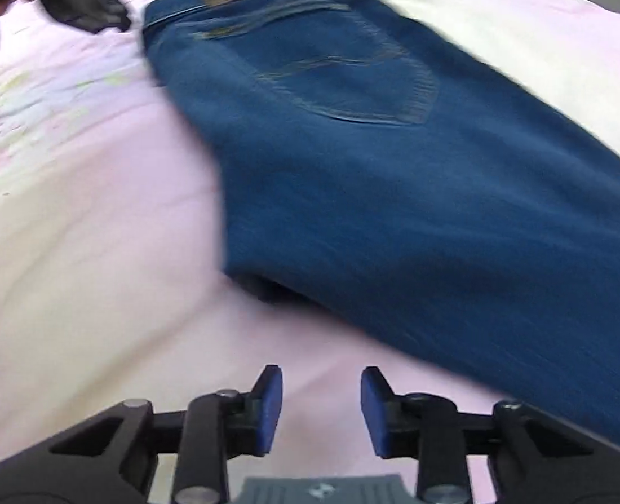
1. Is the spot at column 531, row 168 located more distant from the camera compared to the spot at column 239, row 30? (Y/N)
N
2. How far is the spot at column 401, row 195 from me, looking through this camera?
219 millimeters
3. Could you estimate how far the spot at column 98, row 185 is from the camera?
237 millimeters
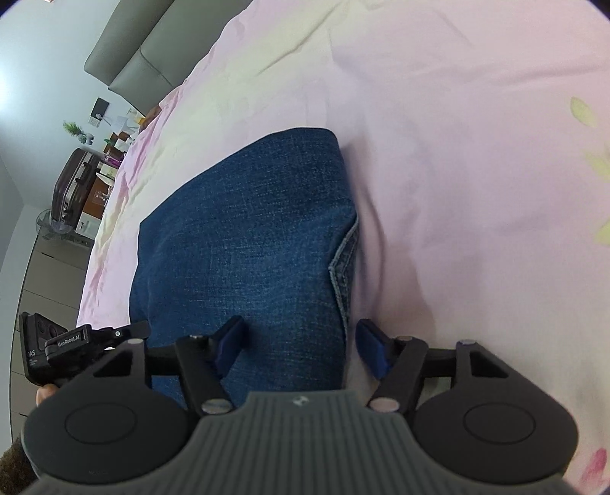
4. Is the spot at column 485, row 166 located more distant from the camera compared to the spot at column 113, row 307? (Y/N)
N
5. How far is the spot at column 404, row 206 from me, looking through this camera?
123 millimeters
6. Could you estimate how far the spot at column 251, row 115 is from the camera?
273 millimeters
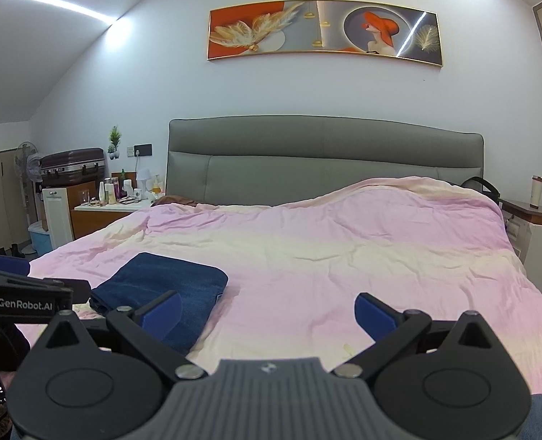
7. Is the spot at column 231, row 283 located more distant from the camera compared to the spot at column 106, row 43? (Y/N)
N
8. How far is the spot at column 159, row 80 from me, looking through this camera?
1656 millimeters
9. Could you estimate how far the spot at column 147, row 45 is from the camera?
1599 millimeters
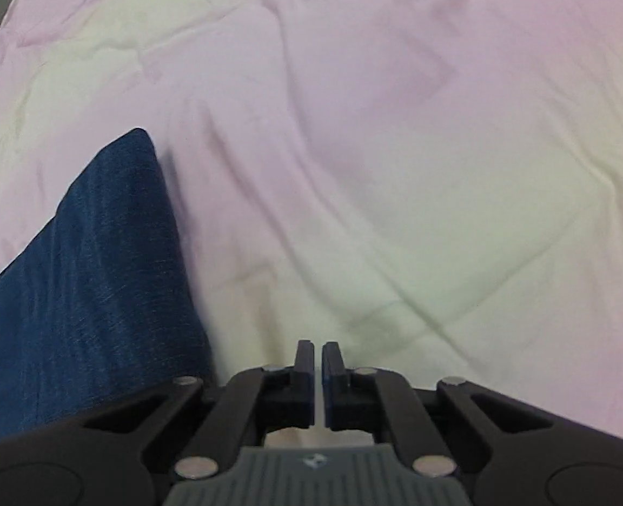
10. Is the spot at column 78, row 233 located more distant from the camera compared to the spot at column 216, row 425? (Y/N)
Y
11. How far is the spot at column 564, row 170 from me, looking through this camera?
176 millimeters
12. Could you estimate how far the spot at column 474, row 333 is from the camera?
166 millimeters
